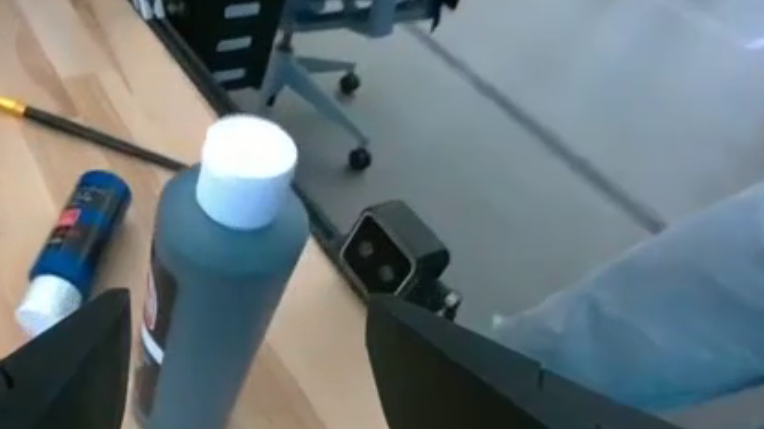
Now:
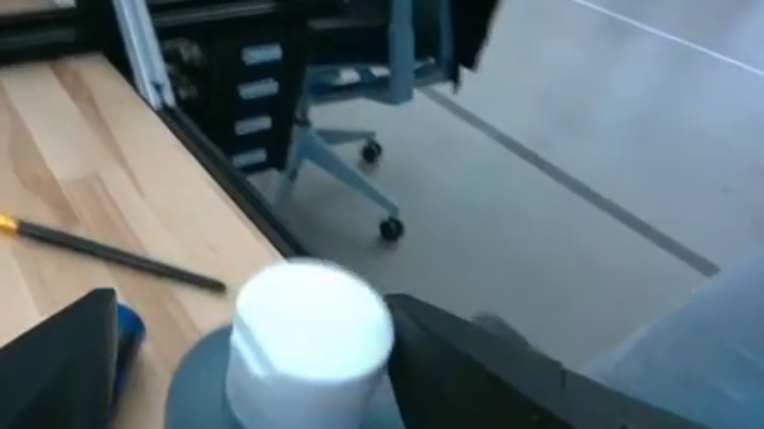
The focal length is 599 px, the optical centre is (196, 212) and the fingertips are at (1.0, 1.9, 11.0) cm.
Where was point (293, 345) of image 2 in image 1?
[237, 159]
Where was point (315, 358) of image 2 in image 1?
[248, 168]
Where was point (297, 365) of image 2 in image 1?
[239, 170]
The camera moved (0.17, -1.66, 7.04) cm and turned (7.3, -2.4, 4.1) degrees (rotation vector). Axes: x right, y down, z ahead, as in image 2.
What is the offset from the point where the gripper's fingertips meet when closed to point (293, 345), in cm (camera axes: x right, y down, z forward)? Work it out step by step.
In image 1: (237, 159)
Lens distortion: small
Without the rotation = (237, 159) rotated by (-7.3, 2.4, -4.1) degrees = (261, 232)
Disparity in y = 232 - 345 = -113 px
Pixels from centre = 232 - 212 = 20 px
Depth = (focal length × move down - pixels from centre × move ahead) / disparity = (599 × (-1.66) - 20 × 7.04) / (-113) = (-994.34 - 140.8) / (-113) = -1135.14 / (-113) = 10.0 cm
Right of the camera = (x - centre x) × depth / focal length = (293 - 196) × 10.0 / 599 = 1.6 cm
Down from the camera = (y - centre y) × depth / focal length = (345 - 212) × 10.0 / 599 = 2.2 cm
Offset = (right, down, depth) - fingertips = (1.6, 2.2, 10.0) - (1.0, 1.9, 11.0) = (0.6, 0.3, -1.0) cm
If I closed now, would that point be between the fingertips? yes
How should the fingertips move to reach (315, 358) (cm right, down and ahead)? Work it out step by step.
In image 1: (248, 168)
Lens distortion: small
Without the rotation = (248, 168) rotated by (-7.3, 2.4, -4.1) degrees = (273, 240)
Disparity in y = 240 - 358 = -118 px
Pixels from centre = 240 - 212 = 28 px
Depth = (focal length × move down - pixels from centre × move ahead) / disparity = (599 × (-1.66) - 28 × 7.04) / (-118) = (-994.34 - 197.12) / (-118) = -1191.46 / (-118) = 10.1 cm
Right of the camera = (x - centre x) × depth / focal length = (315 - 196) × 10.1 / 599 = 2.0 cm
Down from the camera = (y - centre y) × depth / focal length = (358 - 212) × 10.1 / 599 = 2.5 cm
Offset = (right, down, depth) - fingertips = (2.0, 2.5, 10.1) - (1.0, 1.9, 11.0) = (1.0, 0.6, -0.9) cm
If I closed now, would that point be between the fingertips? yes
